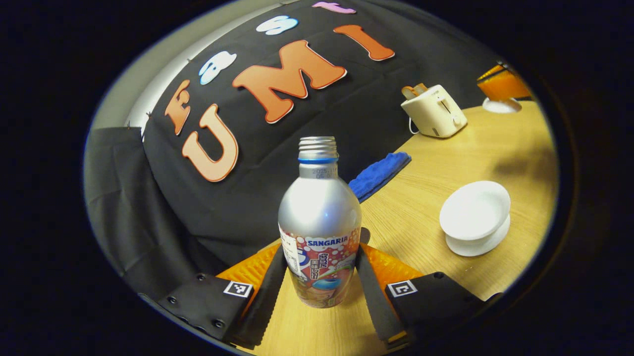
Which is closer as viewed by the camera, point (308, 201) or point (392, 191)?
point (308, 201)

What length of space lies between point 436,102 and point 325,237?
19.00 inches

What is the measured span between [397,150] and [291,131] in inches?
16.34

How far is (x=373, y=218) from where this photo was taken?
28.6 centimetres

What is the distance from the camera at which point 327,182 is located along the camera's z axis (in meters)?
0.100

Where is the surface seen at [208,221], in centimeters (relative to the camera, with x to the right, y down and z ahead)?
(-49.4, 20.9, 58.2)

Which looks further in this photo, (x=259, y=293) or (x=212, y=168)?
(x=212, y=168)

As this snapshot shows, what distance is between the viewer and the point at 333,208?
93 millimetres

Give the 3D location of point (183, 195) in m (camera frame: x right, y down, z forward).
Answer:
(-0.628, 0.074, 0.549)

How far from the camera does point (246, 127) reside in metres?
0.502

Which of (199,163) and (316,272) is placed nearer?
(316,272)

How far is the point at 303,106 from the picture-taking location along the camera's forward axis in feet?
1.593

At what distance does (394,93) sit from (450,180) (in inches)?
19.20

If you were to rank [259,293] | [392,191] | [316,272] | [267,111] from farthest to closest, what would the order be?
[267,111] > [392,191] > [316,272] > [259,293]

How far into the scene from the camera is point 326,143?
3.83 inches

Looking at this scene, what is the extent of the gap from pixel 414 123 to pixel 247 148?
66.7 centimetres

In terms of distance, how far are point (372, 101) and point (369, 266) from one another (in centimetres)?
60.8

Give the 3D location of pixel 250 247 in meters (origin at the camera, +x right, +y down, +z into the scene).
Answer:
(-0.304, 0.351, 0.627)

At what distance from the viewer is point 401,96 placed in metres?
0.480

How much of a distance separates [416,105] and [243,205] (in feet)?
2.417

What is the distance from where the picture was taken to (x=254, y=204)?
1.911ft

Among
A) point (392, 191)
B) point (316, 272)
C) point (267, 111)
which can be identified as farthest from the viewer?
point (267, 111)

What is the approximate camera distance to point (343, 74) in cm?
45.1
